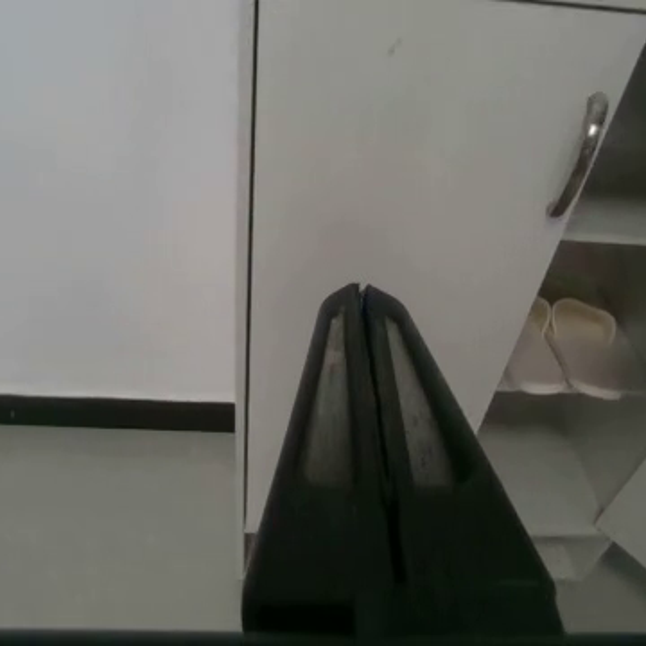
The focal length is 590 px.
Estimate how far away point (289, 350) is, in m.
0.500
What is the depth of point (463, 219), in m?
0.429
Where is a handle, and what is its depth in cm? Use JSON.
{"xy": [596, 104], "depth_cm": 37.3}
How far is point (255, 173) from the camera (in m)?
0.390
